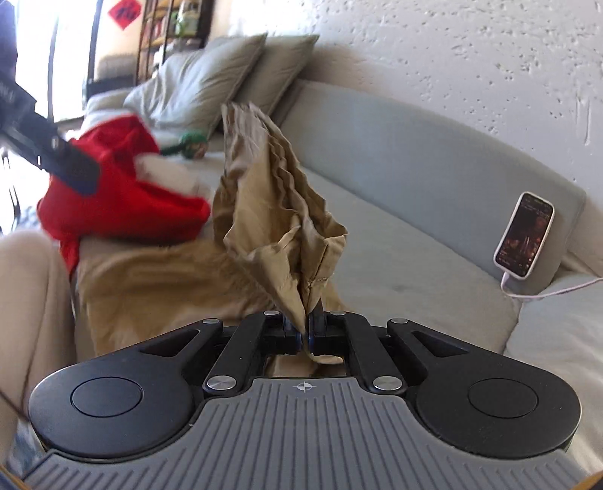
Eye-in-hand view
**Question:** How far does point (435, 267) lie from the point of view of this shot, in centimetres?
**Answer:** 49.3 cm

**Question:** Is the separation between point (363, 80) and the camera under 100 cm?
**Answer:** yes

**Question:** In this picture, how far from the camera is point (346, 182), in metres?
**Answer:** 0.722 m

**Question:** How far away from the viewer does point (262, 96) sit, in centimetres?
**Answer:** 83.5 cm

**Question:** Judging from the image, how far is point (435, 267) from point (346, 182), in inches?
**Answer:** 13.4 in

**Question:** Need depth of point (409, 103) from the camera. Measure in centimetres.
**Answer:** 69.5 cm

